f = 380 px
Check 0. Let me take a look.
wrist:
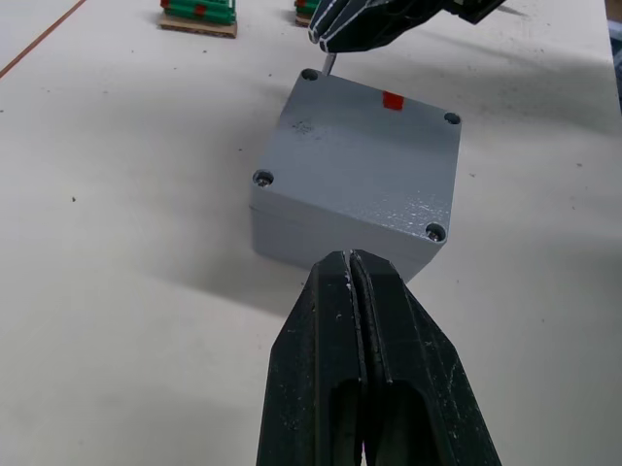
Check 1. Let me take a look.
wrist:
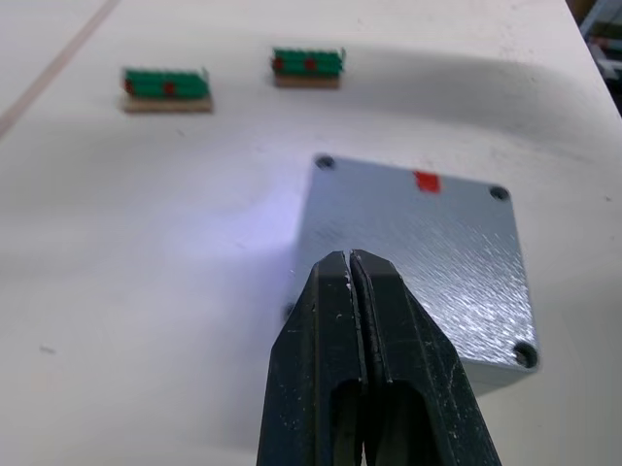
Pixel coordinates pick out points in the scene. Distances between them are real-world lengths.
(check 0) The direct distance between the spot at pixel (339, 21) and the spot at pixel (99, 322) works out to 153 millimetres.
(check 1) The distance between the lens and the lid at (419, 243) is 130 millimetres.
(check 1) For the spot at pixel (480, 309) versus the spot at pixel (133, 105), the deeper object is the spot at pixel (133, 105).
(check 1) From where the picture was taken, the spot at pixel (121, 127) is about 218 millimetres away.
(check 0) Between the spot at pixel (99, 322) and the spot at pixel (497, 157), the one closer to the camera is the spot at pixel (99, 322).
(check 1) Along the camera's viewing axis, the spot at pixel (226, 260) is 178 millimetres out.
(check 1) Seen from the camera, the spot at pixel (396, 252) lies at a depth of 123 millimetres.
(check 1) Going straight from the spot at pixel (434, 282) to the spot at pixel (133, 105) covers 204 millimetres.
